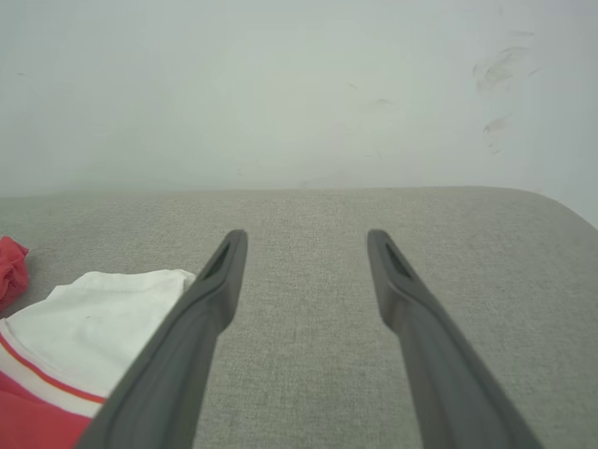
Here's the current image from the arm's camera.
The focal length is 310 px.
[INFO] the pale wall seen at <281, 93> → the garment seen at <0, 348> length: 485 millimetres
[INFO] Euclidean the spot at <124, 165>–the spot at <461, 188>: 626 millimetres
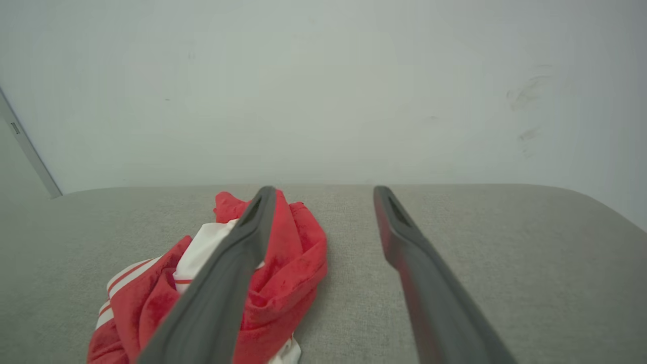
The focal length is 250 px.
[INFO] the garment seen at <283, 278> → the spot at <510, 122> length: 597 millimetres
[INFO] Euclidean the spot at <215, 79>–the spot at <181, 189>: 279 millimetres
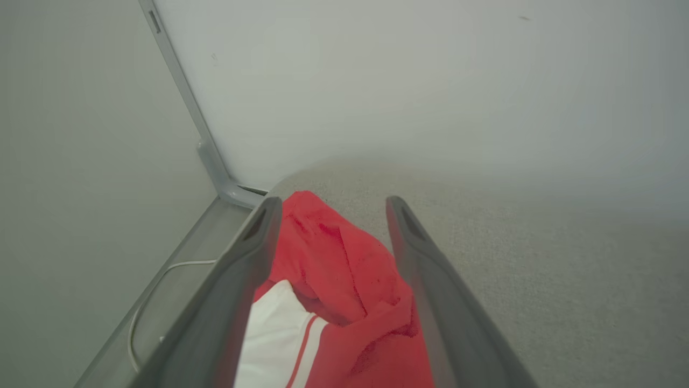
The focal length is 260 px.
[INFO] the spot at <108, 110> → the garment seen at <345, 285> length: 494 millimetres
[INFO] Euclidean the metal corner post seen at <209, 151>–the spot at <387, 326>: 655 millimetres
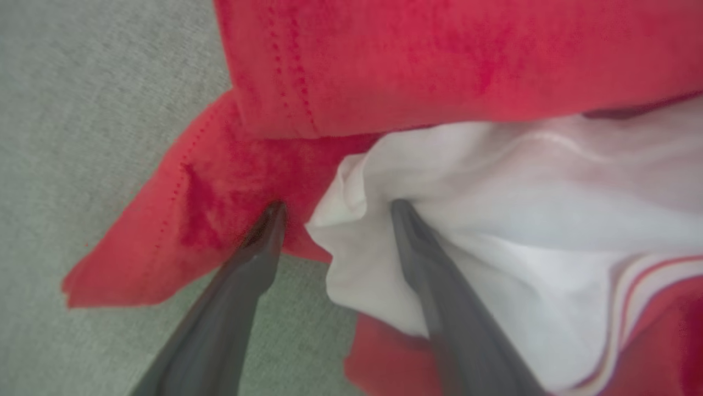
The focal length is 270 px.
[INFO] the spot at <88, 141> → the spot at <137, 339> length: 69 millimetres
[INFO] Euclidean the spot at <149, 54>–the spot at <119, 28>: 13 millimetres
